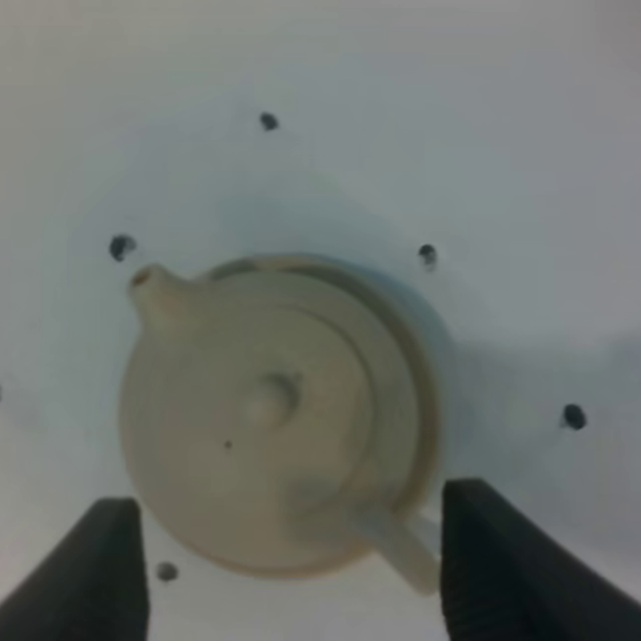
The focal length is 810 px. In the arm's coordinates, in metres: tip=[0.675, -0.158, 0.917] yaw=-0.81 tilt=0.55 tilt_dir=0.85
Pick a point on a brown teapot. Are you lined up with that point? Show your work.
Brown teapot: pixel (267, 415)
Going straight down, the gripper lands at: (273, 490)
Error right in the picture ≈ -0.001 m
Error up in the picture ≈ 0.019 m
Picture right, in the arm's axes = (cos(yaw), sin(yaw)) = (cos(-0.81), sin(-0.81)) = (0.689, -0.724)
Picture up, in the arm's axes = (-sin(yaw), cos(yaw)) = (0.724, 0.689)
Move = error right · picture right + error up · picture up = -0.001 · (0.689, -0.724) + 0.019 · (0.724, 0.689) = (0.013, 0.014) m
New position = tip + move = (0.675, -0.158) + (0.013, 0.014) = (0.688, -0.144) m
Length of the move = √(0.013² + 0.014²) = 0.019 m
Lined up (within 0.02 m)? 0.019 < 0.02, so yes
